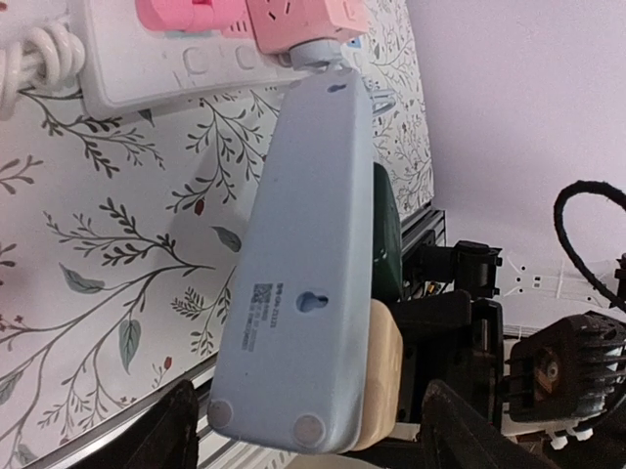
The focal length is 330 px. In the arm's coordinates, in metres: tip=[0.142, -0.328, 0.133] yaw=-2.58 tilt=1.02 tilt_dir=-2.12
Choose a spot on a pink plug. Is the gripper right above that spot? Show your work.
Pink plug: at (159, 15)
Spot straight below the gripper: (311, 402)
Offset right in the image ≈ -0.008 m
Offset up in the image ≈ 0.155 m
Image right, in the arm's axes = (cos(yaw), sin(yaw)) = (cos(-2.58), sin(-2.58)) = (-0.846, -0.533)
Image up, in the arm's axes = (-sin(yaw), cos(yaw)) = (0.533, -0.846)
Move = offset right × image right + offset up × image up = -0.008 × (-0.846, -0.533) + 0.155 × (0.533, -0.846) = (0.089, -0.127) m
Target = tip + move = (0.142, -0.328) + (0.089, -0.127) = (0.231, -0.455) m
Length of the move = √(0.089² + (-0.127)²) = 0.155 m
Lined up (within 0.02 m)? 0.155 ≥ 0.02, so no
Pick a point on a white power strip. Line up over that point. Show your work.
White power strip: at (138, 68)
Spot straight below the gripper: (311, 402)
Offset right in the image ≈ -0.007 m
Offset up in the image ≈ 0.130 m
Image right, in the arm's axes = (cos(yaw), sin(yaw)) = (cos(-2.58), sin(-2.58)) = (-0.846, -0.533)
Image up, in the arm's axes = (-sin(yaw), cos(yaw)) = (0.533, -0.846)
Move = offset right × image right + offset up × image up = -0.007 × (-0.846, -0.533) + 0.130 × (0.533, -0.846) = (0.075, -0.106) m
Target = tip + move = (0.142, -0.328) + (0.075, -0.106) = (0.217, -0.434) m
Length of the move = √(0.075² + (-0.106)²) = 0.130 m
Already lined up (within 0.02 m)? 0.130 ≥ 0.02, so no
